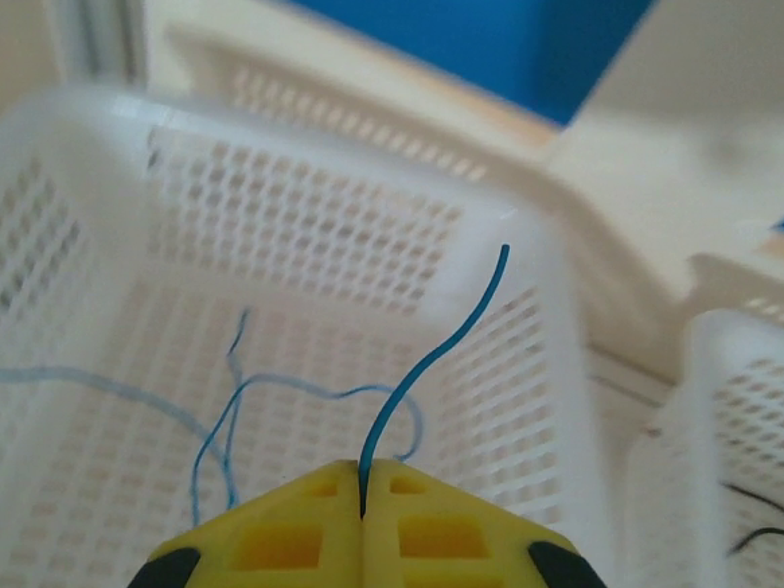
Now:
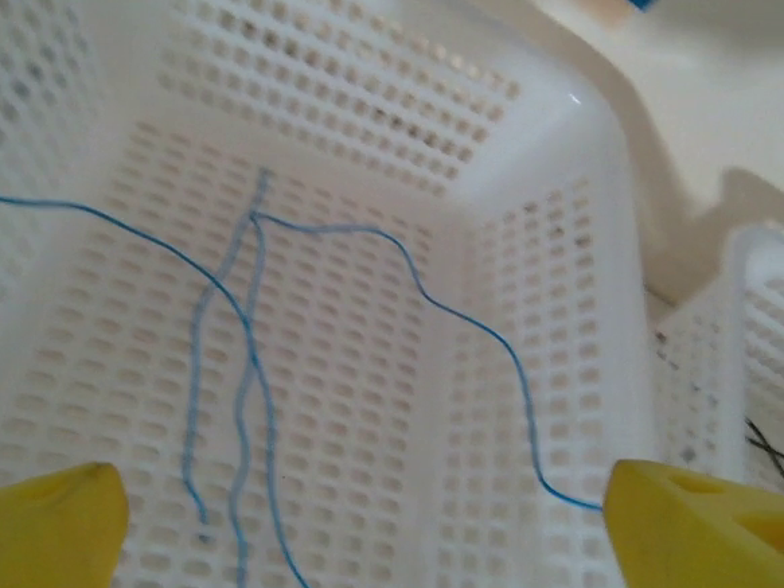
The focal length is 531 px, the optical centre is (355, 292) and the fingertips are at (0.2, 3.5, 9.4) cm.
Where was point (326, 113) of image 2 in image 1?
[294, 257]
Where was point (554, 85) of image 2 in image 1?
[489, 206]
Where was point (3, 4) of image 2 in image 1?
out of view
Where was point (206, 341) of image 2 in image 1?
[189, 480]
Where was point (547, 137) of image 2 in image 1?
[494, 252]
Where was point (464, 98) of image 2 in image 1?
[414, 228]
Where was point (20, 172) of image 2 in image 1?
[17, 347]
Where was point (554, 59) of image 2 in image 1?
[487, 184]
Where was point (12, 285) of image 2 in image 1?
[8, 448]
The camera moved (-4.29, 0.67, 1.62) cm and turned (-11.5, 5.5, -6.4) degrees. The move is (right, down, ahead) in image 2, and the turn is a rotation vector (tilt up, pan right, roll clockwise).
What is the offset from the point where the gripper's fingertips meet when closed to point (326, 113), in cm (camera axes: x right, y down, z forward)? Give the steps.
Same point in image 1: (294, 257)
Lens distortion: small
With the camera's turn undone = (294, 257) rotated by (11.5, -5.5, 6.4) degrees = (249, 136)
Disparity in x = 249 − 326 = -77 px
Pixels from centre = 249 − 355 = -106 px
Depth = (focal length × move right − pixels from centre × move ahead) / disparity = (531 × (-4.29) − (-106) × 1.62) / (-77) = (-2277.99 − (-171.72)) / (-77) = -2106.27 / (-77) = 27.4 cm
Right of the camera = (x − centre x) × depth / focal length = (326 − 355) × 27.4 / 531 = -1.5 cm
Down from the camera = (y − centre y) × depth / focal length = (113 − 292) × 27.4 / 531 = -9.2 cm
From the fingertips = (right, down, depth) − fingertips = (-1.5, -9.2, 27.4) − (0.2, 3.5, 9.4) = (-1.7, -12.7, 18.0) cm
Between the fingers? no
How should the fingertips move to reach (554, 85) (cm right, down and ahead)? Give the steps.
Same point in image 1: (489, 206)
Lens distortion: small
With the camera's turn undone = (489, 206) rotated by (11.5, -5.5, 6.4) degrees = (456, 108)
Disparity in x = 456 − 554 = -98 px
Pixels from centre = 456 − 355 = 101 px
Depth = (focal length × move right − pixels from centre × move ahead) / disparity = (531 × (-4.29) − 101 × 1.62) / (-98) = (-2277.99 − 163.62) / (-98) = -2441.61 / (-98) = 24.9 cm
Right of the camera = (x − centre x) × depth / focal length = (554 − 355) × 24.9 / 531 = 9.3 cm
Down from the camera = (y − centre y) × depth / focal length = (85 − 292) × 24.9 / 531 = -9.7 cm
From the fingertips = (right, down, depth) − fingertips = (9.3, -9.7, 24.9) − (0.2, 3.5, 9.4) = (9.1, -13.2, 15.5) cm
Between the fingers? no
